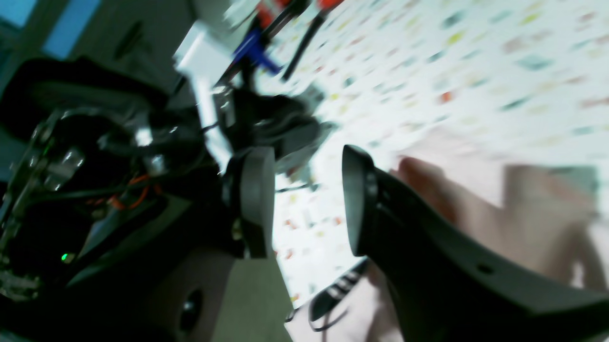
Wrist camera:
viewer distance to point (527, 36) (centimeters): 23.2
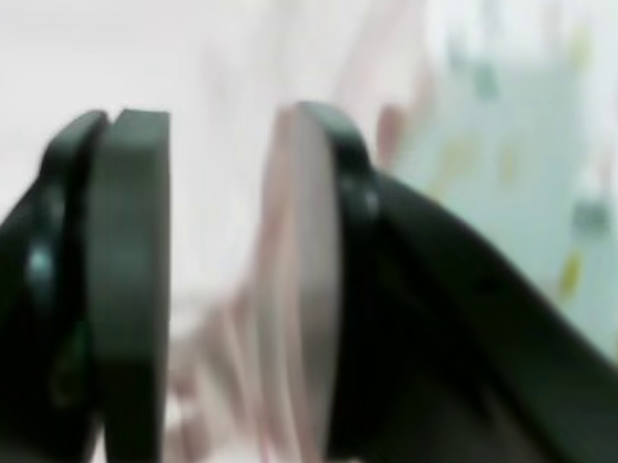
viewer distance to point (426, 74) (centimeters): 25.4
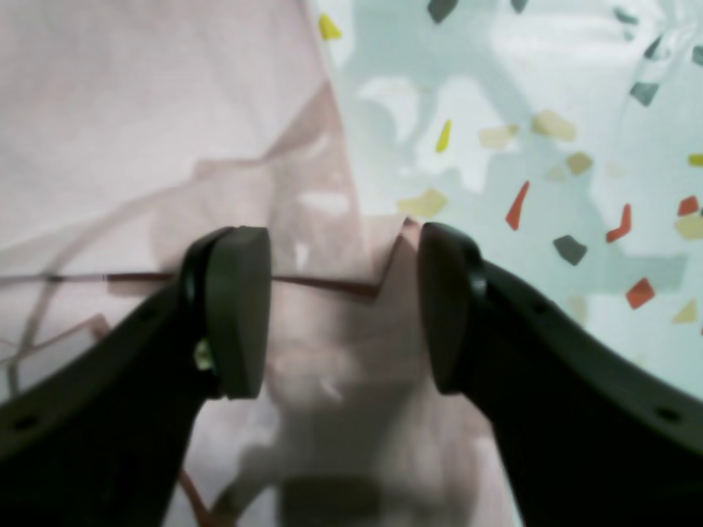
viewer distance to point (398, 416) (centimeters): 14.7
